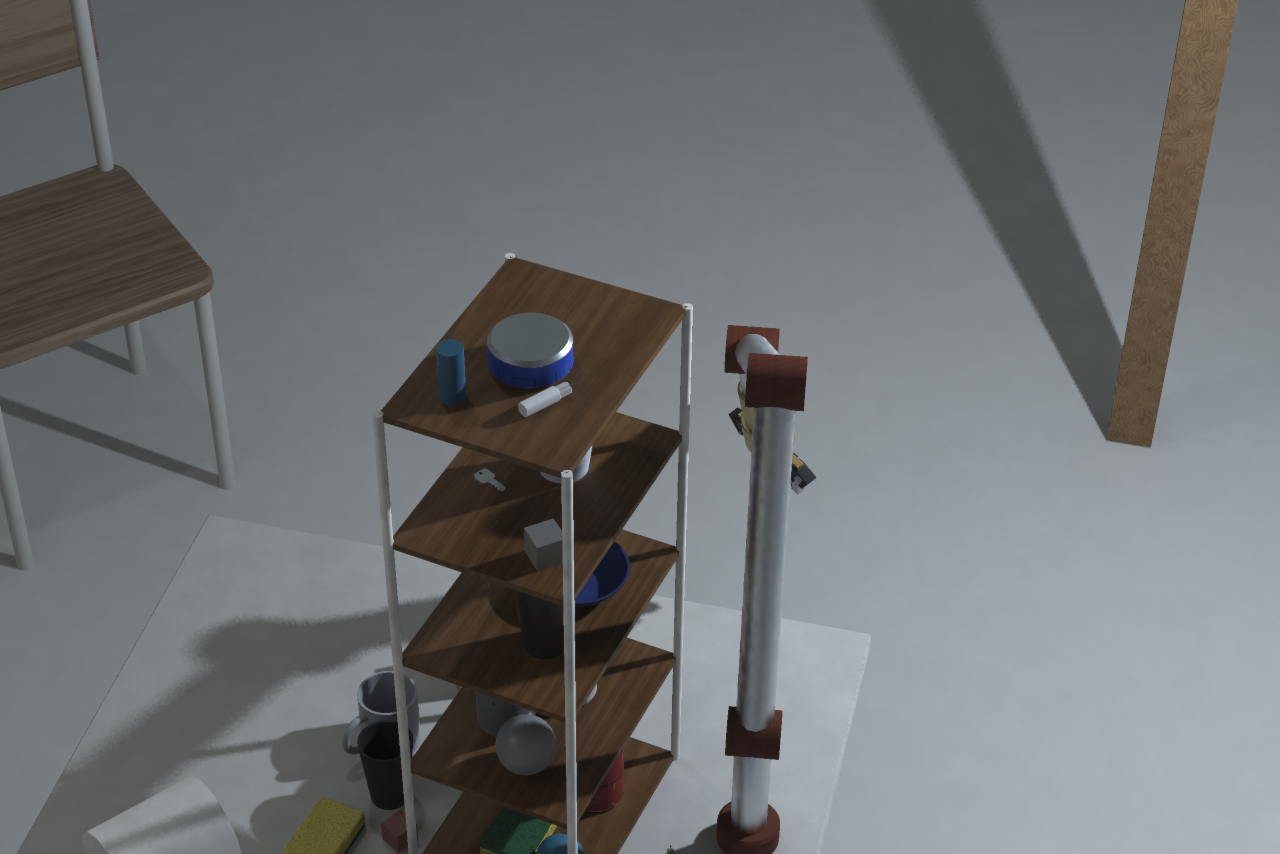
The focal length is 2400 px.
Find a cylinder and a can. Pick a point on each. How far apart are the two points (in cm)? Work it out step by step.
Cylinder: at (451, 372), depth ≈ 231.1 cm
Can: at (530, 350), depth ≈ 234.8 cm
Offset in the image plane ≈ 7.8 cm
Depth offset = 234.8 - 231.1 = 3.7 cm
Straight-line distance = √(offset in the image plane² + depth offset²) = √(7.8² + 3.7²) = 8.6 cm
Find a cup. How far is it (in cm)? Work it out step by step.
Pixel: (383, 763)
Edge pixels: (376, 722), (383, 809)
Size in the image = √((383 - 376)² + (809 - 722)²) = 87 px
True size ≈ 10.4 cm
Distance from the camera = focal length × true size / size in the image = 2400 × 10.4 / 87 = 286.9 cm
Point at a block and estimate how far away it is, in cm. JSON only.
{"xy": [544, 544], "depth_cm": 239.0}
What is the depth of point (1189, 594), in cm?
407.6
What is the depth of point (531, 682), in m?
2.52
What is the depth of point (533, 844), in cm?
276.1
